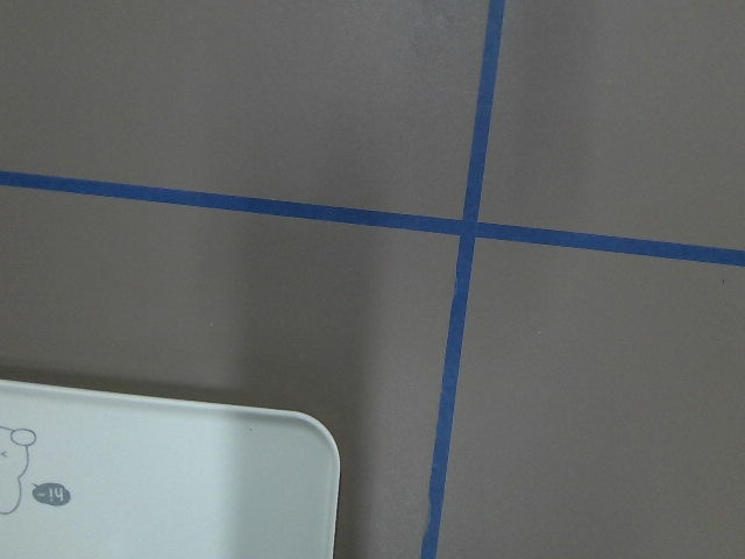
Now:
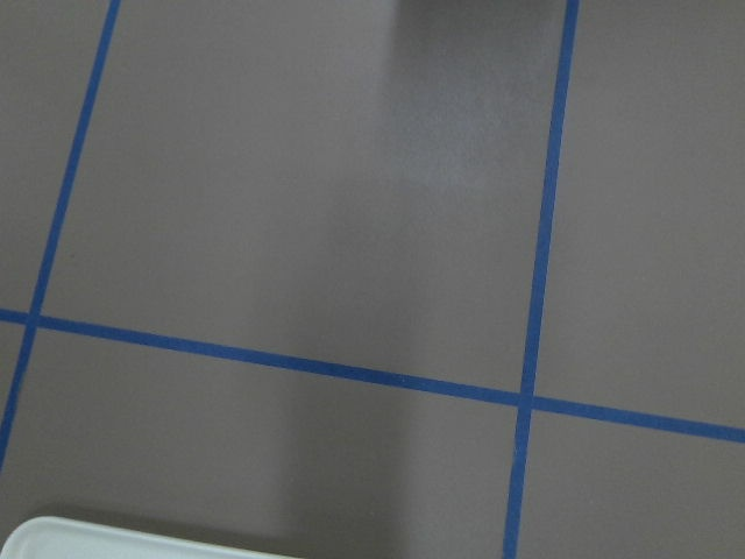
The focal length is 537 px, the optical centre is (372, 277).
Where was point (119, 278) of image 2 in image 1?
[4, 112]
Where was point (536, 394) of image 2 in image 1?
[479, 220]
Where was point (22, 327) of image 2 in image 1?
out of view
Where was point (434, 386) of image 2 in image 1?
[367, 216]
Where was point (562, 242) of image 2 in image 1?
[514, 42]
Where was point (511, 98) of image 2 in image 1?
out of view
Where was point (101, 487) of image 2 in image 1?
[13, 341]
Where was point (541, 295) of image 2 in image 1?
[488, 106]
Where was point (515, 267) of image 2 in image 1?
[458, 74]
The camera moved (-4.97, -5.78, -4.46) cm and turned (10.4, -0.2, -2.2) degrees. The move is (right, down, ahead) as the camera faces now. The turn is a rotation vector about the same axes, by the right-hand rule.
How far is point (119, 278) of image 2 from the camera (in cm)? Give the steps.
Match in image 1: (4, 112)
Lens distortion: small
Without the rotation = (4, 112) rotated by (-10.4, 0.2, 2.2) degrees = (26, 201)
Disparity in x = 26 - 119 = -93 px
Pixels from centre = 26 - 372 = -346 px
Depth = (focal length · move right - pixels from centre · move ahead) / disparity = (537 · (-4.97) - (-346) · (-4.46)) / (-93) = (-2668.89 - 1543.16) / (-93) = -4212.05 / (-93) = 45.3 cm
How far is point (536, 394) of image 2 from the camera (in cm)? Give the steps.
Match in image 1: (479, 220)
Lens distortion: small
Without the rotation = (479, 220) rotated by (-10.4, 0.2, 2.2) degrees = (481, 322)
Disparity in y = 322 - 394 = -72 px
Pixels from centre = 322 - 277 = 45 px
Depth = (focal length · move down - pixels from centre · move ahead) / disparity = (537 · (-5.78) - 45 · (-4.46)) / (-72) = (-3103.86 - (-200.7)) / (-72) = -2903.16 / (-72) = 40.3 cm
